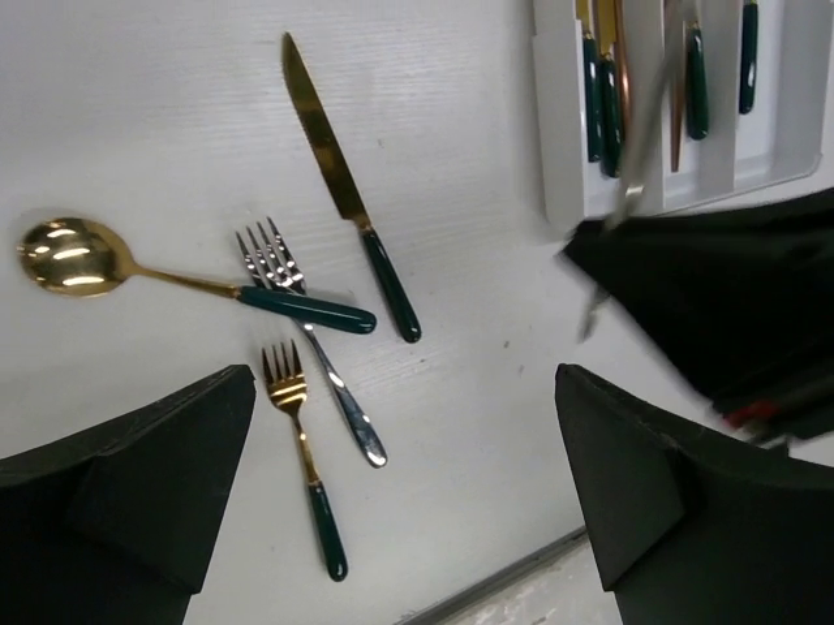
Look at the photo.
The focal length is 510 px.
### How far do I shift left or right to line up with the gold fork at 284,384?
7.8 centimeters to the left

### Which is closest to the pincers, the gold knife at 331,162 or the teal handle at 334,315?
The teal handle

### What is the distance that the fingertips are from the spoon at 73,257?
19.4 centimeters

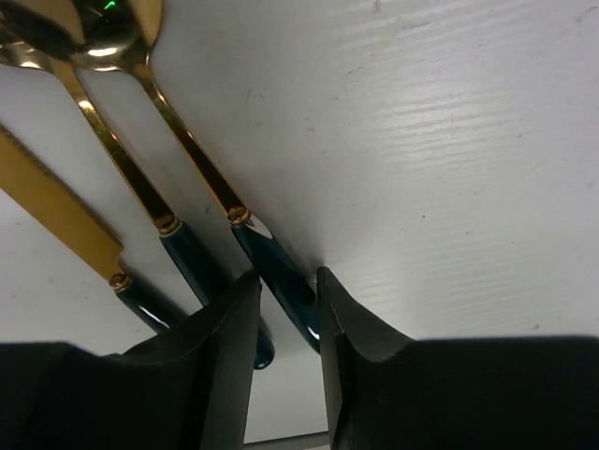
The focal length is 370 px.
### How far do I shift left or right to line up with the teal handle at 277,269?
0.4 centimeters to the left

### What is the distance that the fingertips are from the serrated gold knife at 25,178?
9.6 centimeters

